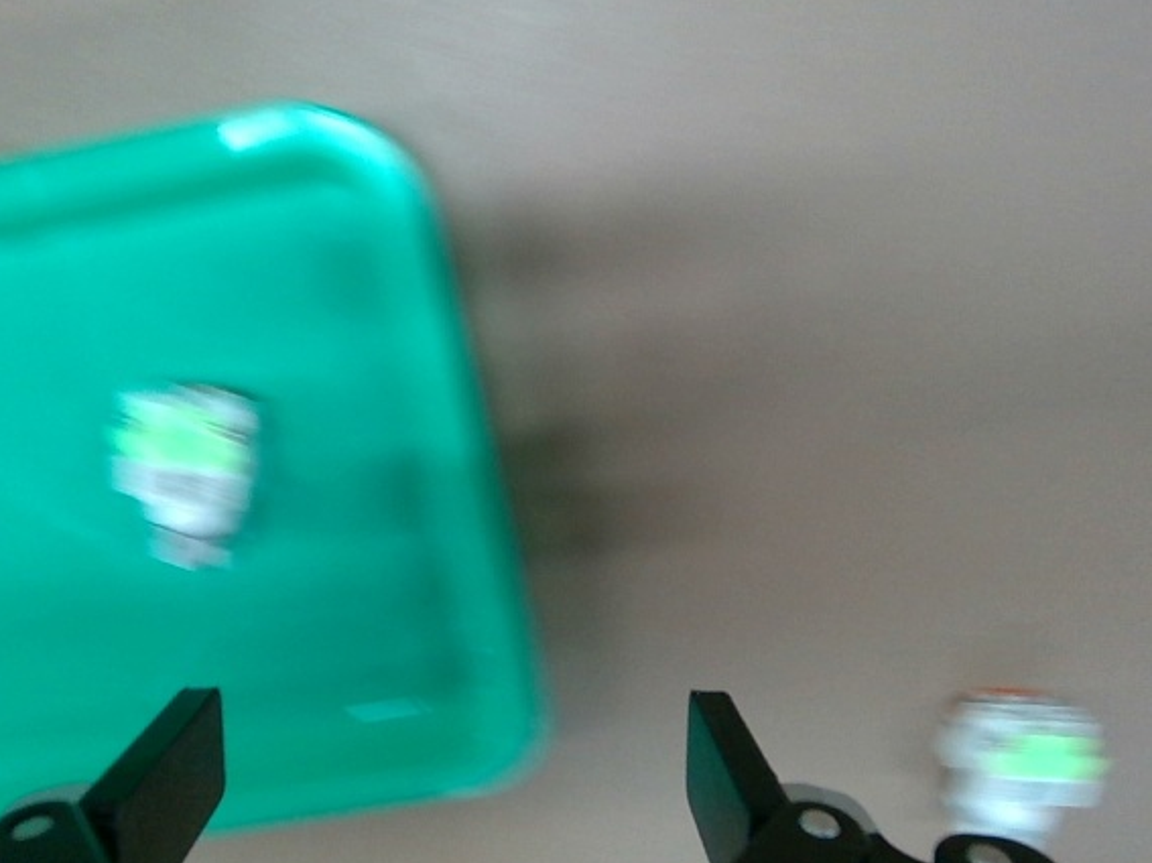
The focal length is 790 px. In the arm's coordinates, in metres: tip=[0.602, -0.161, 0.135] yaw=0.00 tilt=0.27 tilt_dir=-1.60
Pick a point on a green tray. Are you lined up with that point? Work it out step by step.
Green tray: at (254, 254)
Where the gripper would land: (481, 462)
Offset right in the image ≈ -0.077 m
Offset up in the image ≈ 0.072 m
Image right, in the arm's axes = (cos(yaw), sin(yaw)) = (cos(0.00), sin(0.00)) = (1.000, 0.000)
Image up, in the arm's axes = (-sin(yaw), cos(yaw)) = (0.000, 1.000)
Move = offset right × image right + offset up × image up = -0.077 × (1.000, 0.000) + 0.072 × (0.000, 1.000) = (-0.077, 0.072) m
Goal = tip + move = (0.602, -0.161) + (-0.077, 0.072) = (0.525, -0.089) m
Distance to move = √((-0.077)² + 0.072²) = 0.105 m
Lined up (within 0.02 m)? 0.105 ≥ 0.02, so no
